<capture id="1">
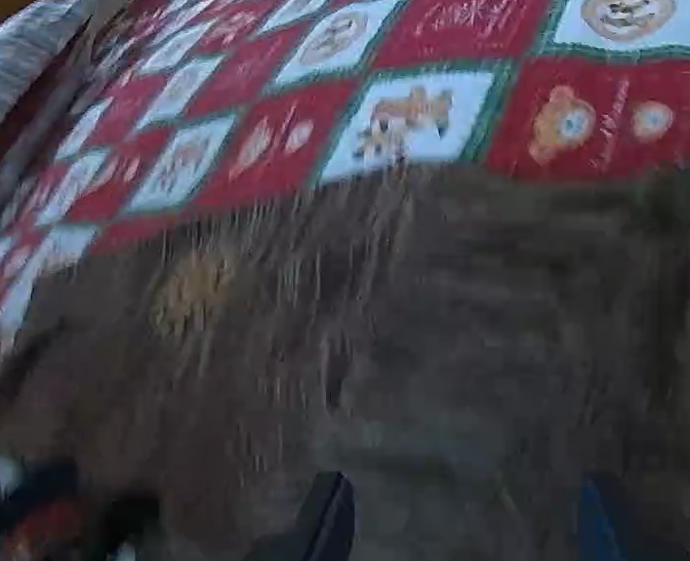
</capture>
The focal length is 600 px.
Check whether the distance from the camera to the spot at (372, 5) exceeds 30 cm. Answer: yes
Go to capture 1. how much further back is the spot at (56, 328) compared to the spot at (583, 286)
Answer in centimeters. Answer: about 18.4 cm
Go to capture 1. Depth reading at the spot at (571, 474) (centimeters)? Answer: about 14.0 cm
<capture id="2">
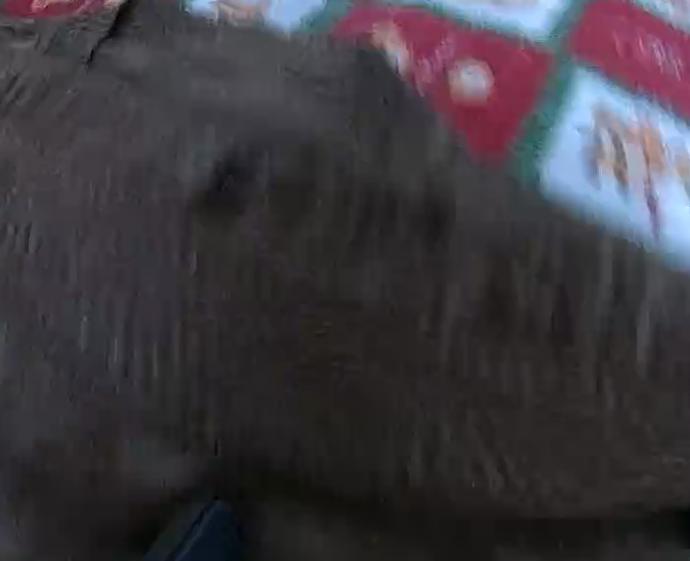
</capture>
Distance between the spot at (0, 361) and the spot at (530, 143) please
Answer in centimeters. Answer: about 18.3 cm
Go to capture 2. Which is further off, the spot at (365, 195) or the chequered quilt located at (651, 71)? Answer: the chequered quilt located at (651, 71)
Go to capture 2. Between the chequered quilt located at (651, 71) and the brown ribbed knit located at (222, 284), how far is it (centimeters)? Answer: about 22.6 cm
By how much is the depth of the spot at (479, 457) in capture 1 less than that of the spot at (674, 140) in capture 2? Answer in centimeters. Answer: 6.3 cm
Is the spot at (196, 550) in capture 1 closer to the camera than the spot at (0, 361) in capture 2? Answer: no
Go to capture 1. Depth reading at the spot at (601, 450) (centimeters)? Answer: about 13.9 cm
